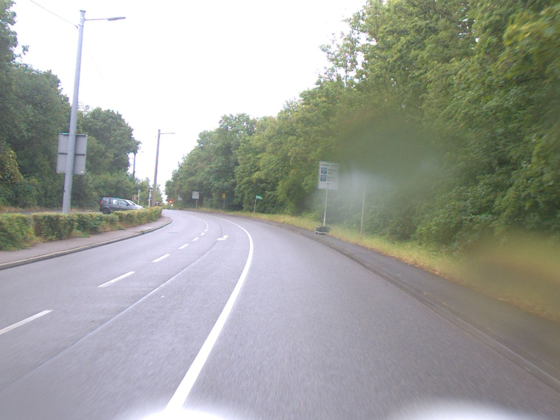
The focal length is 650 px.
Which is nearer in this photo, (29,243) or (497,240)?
(497,240)

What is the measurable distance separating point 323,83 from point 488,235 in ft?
141

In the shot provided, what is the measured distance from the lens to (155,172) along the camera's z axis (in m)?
65.9

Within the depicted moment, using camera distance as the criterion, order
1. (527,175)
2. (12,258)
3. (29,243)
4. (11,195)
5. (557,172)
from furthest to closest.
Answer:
(11,195) → (29,243) → (12,258) → (527,175) → (557,172)

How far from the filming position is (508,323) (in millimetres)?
8468

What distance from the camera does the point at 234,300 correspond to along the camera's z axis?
36.7 ft

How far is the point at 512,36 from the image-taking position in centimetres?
872

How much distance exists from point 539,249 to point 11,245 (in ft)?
49.2

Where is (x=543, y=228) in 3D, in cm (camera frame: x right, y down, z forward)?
(685, 45, 1665)

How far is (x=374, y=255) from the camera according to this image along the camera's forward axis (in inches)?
843

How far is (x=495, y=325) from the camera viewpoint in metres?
8.24

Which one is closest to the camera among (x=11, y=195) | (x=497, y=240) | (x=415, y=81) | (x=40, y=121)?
(x=497, y=240)

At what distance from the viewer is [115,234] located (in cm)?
3326

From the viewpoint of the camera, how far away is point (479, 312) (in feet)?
30.4

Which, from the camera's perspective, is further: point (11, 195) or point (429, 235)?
point (11, 195)

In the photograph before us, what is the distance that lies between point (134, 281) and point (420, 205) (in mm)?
18334

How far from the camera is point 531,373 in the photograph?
6.16m

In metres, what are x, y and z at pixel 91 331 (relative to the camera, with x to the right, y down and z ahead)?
(-2.29, 1.42, 8.14)

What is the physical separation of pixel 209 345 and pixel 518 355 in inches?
133

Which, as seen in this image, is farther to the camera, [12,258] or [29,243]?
[29,243]

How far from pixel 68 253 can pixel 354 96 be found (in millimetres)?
18359

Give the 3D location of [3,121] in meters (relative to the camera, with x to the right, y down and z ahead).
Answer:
(-22.99, -7.06, 55.92)

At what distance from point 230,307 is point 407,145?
2071 centimetres
